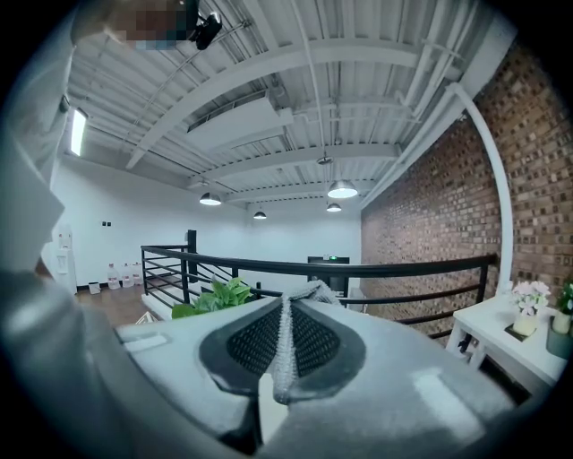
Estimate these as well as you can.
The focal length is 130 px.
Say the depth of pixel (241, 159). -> 10 feet
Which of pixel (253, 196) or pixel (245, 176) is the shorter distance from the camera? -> Pixel (245, 176)
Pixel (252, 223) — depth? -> 22 feet
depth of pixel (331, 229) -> 19 feet
